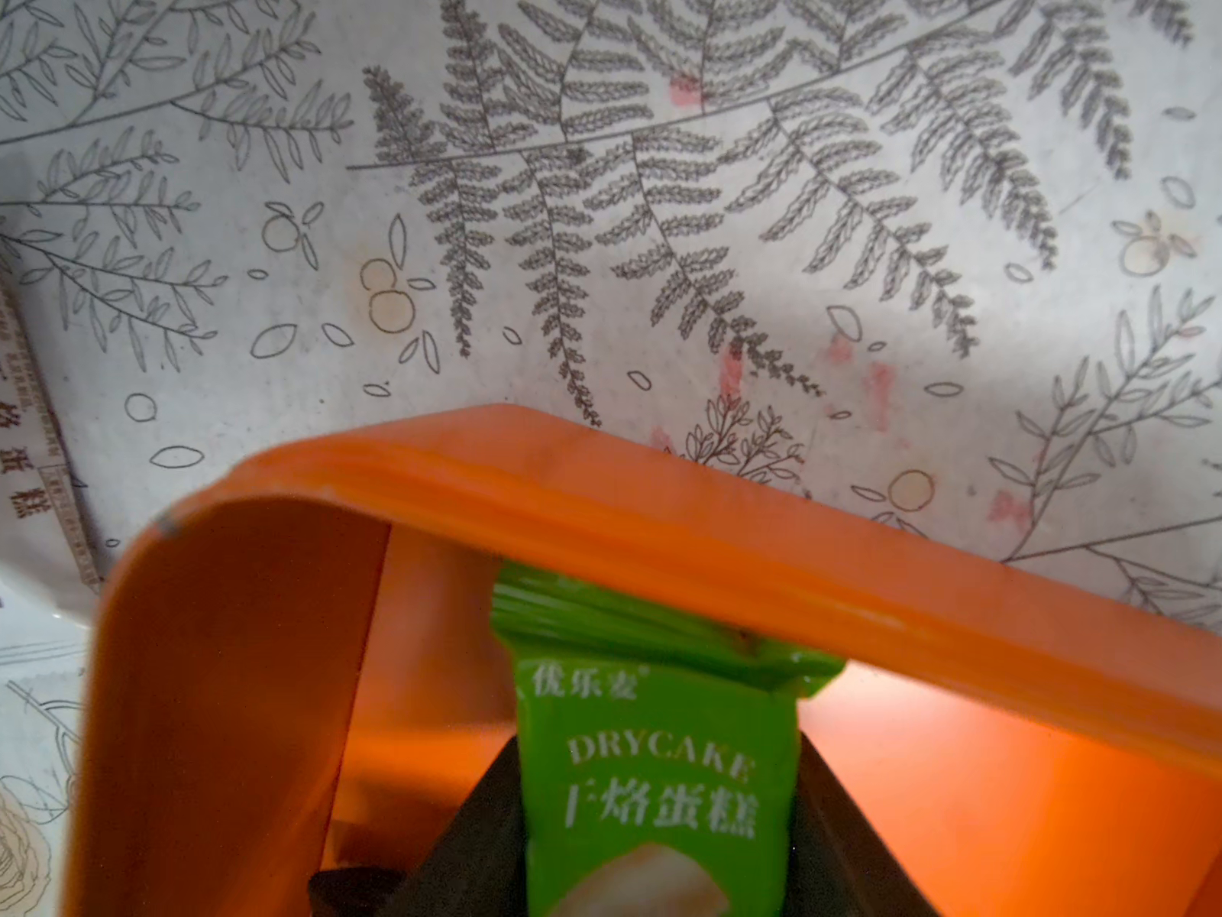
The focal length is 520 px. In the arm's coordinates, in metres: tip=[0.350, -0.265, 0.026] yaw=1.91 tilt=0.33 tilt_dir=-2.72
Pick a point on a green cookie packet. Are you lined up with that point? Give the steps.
Green cookie packet: pixel (659, 792)
Spot straight below the gripper: (647, 753)
Offset right in the image ≈ 0.002 m
Offset up in the image ≈ 0.012 m (as if seen from straight overhead; perspective puts the point's pixel below the landing spot)
Image right, in the arm's axes = (cos(yaw), sin(yaw)) = (cos(1.91), sin(1.91)) = (-0.333, 0.943)
Image up, in the arm's axes = (-sin(yaw), cos(yaw)) = (-0.943, -0.333)
Move = offset right × image right + offset up × image up = 0.002 × (-0.333, 0.943) + 0.012 × (-0.943, -0.333) = (-0.012, -0.002) m
Target = tip + move = (0.350, -0.265) + (-0.012, -0.002) = (0.338, -0.267) m
Length of the move = √((-0.012)² + (-0.002)²) = 0.012 m
Lined up (within 0.02 m)? 0.012 < 0.02, so yes
